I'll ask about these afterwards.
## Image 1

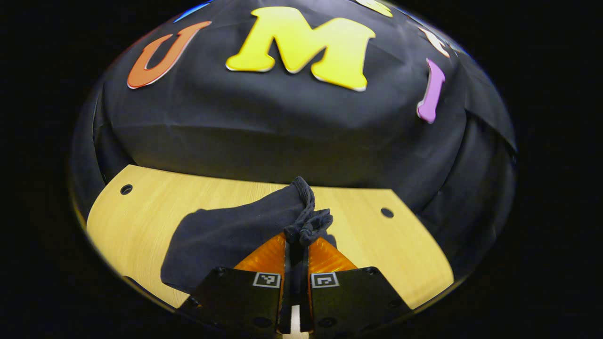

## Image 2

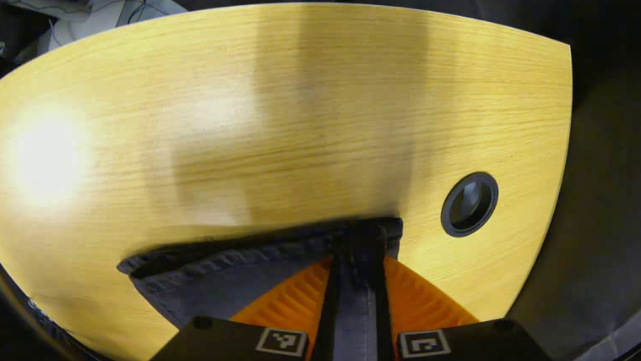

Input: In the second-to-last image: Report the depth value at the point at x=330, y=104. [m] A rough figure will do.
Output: 0.31m
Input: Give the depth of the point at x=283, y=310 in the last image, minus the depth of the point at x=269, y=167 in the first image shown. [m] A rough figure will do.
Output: -0.30m
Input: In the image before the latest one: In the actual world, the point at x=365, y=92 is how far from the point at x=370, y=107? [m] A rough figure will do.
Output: 0.05m
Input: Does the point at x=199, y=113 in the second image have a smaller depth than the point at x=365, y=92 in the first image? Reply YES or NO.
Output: YES
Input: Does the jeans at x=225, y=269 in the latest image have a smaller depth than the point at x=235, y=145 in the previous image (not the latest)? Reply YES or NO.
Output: YES
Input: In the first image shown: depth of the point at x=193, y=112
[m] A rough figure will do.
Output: 0.26m
